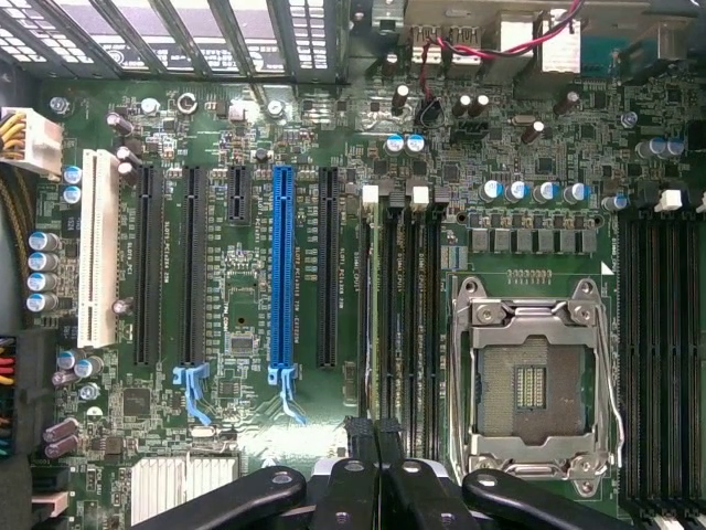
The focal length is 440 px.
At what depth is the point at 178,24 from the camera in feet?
0.534

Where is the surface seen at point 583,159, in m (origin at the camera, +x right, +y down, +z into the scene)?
(0.113, -0.054, 0.211)

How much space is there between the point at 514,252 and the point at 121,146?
187 mm

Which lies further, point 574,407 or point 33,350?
point 574,407

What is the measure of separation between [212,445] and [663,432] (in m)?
0.214

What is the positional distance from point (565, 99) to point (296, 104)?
12.7 centimetres

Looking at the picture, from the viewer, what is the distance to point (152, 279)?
0.647 ft

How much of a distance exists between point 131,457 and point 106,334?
59 mm

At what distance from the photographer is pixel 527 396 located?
20.3cm

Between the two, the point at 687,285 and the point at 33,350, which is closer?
the point at 33,350

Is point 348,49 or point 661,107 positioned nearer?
point 348,49

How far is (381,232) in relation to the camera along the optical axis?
204 millimetres

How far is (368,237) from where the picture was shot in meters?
0.204

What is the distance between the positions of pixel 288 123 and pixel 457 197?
0.288ft

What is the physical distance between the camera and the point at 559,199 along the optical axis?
209 millimetres

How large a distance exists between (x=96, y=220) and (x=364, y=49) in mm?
143

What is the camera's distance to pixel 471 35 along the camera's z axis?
19.3 centimetres

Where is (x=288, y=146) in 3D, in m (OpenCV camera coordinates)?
(-0.030, -0.059, 0.206)

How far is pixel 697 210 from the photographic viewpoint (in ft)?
0.650

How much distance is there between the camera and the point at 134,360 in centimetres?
19.3

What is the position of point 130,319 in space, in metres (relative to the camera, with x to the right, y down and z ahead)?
(-0.103, 0.023, 0.200)
